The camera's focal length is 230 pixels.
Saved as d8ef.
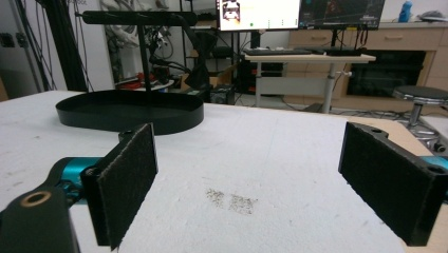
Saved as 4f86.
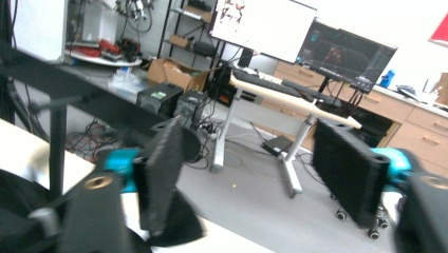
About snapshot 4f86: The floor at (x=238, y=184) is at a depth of 1.5 meters.
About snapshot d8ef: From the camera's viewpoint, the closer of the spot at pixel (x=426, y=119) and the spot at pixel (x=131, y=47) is the spot at pixel (x=426, y=119).
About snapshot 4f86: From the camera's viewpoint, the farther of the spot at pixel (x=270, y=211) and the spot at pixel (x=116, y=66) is the spot at pixel (x=116, y=66).
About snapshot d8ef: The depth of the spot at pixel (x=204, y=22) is 3.1 meters.
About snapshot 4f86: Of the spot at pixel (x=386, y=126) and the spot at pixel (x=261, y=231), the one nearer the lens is the spot at pixel (x=261, y=231).
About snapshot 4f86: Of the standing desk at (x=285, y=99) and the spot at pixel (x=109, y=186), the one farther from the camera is the standing desk at (x=285, y=99).
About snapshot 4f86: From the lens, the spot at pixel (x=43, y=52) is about 1.9 meters away.
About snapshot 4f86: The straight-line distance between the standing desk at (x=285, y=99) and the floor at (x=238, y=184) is 0.6 meters.
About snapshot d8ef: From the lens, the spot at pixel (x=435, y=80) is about 2.1 meters away.
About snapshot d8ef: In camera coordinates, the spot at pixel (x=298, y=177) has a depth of 0.3 meters.
